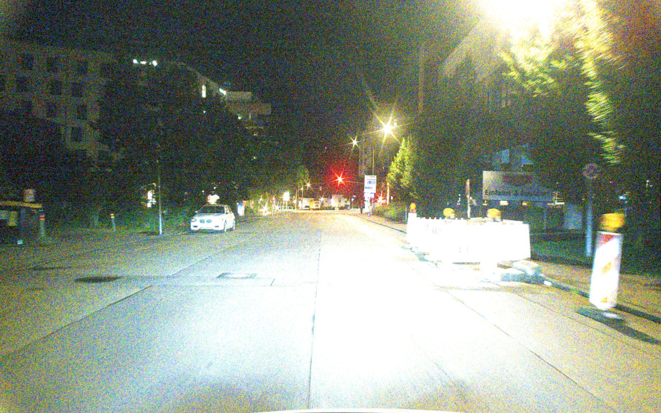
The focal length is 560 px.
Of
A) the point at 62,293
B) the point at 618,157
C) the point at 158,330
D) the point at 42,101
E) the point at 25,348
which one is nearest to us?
the point at 25,348

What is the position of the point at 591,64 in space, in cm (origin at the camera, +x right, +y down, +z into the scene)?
(569, -294, 1236)

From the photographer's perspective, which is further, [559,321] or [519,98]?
[519,98]

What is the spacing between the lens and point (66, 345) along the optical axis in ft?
20.2

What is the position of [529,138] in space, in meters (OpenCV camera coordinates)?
(6.25, -1.99, 17.97)

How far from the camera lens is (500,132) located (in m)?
39.3

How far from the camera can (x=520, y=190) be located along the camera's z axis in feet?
93.5

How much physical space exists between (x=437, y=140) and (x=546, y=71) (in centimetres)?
2047

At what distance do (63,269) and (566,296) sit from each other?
11110mm

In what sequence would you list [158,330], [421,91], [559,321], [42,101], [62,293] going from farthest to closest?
[42,101]
[421,91]
[62,293]
[559,321]
[158,330]

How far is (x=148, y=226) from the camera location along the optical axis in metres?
29.1

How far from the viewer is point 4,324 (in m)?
6.96

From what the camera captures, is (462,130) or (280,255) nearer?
(280,255)

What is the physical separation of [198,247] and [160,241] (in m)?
3.85

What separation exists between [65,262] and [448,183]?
2591 centimetres

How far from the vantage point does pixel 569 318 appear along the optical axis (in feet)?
27.0

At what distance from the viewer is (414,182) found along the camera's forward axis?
41007 millimetres

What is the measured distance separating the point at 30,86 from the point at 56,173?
43.4 meters

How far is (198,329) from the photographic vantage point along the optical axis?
6.93 meters

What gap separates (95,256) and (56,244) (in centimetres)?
370

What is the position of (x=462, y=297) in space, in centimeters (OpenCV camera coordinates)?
(224, 158, 983)

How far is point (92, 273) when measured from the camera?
39.3ft

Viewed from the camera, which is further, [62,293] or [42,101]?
[42,101]
